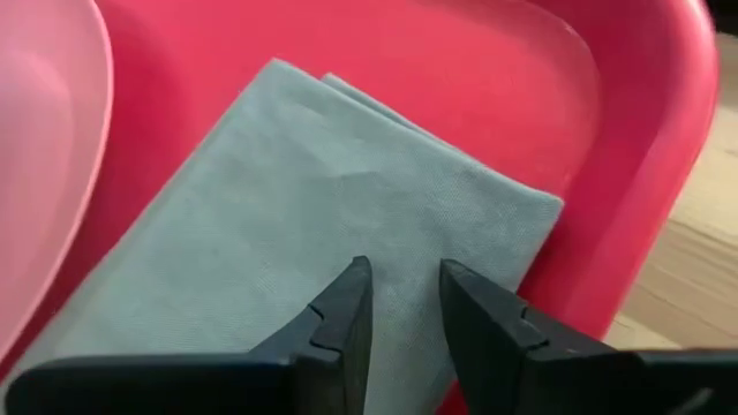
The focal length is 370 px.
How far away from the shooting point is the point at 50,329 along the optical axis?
0.131 m

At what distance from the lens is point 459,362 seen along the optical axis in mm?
88

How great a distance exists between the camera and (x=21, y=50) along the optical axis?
0.193 metres

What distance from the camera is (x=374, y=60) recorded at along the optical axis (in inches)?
5.90

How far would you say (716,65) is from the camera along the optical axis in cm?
9.8

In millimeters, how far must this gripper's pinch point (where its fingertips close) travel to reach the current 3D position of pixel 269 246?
48

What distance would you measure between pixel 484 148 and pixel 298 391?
10.8cm

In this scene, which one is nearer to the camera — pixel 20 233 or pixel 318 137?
pixel 318 137

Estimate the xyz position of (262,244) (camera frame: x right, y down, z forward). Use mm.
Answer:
(-37, 12, 123)

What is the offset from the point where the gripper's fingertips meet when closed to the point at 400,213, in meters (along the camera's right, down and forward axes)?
(-0.003, -0.017, 0.004)

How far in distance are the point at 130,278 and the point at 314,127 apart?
0.272 feet

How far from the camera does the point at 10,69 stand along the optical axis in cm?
19.4

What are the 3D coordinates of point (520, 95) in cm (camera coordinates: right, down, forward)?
(5.1, -4.0, 13.1)

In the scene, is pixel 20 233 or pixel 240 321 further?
pixel 20 233

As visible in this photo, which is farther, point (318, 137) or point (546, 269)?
point (318, 137)

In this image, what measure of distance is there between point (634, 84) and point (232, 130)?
133 mm

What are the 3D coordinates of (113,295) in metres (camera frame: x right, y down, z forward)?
(-0.091, 0.030, 0.129)

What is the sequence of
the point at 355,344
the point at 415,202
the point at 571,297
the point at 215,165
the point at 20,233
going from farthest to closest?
the point at 20,233 > the point at 215,165 > the point at 415,202 > the point at 571,297 > the point at 355,344

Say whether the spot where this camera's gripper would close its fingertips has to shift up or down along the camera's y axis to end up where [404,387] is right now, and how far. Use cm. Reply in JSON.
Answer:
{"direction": "down", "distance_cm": 3.0}

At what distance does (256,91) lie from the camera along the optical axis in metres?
0.138

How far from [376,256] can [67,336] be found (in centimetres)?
11.2

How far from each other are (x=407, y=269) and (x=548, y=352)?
55 millimetres

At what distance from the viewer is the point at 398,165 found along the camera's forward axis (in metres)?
0.118

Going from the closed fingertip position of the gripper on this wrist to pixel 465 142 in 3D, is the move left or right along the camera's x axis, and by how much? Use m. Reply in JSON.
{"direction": "right", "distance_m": 0.021}

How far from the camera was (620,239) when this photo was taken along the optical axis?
92 millimetres

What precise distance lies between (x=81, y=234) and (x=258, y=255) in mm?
95

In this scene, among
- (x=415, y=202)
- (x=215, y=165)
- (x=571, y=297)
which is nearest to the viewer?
(x=571, y=297)
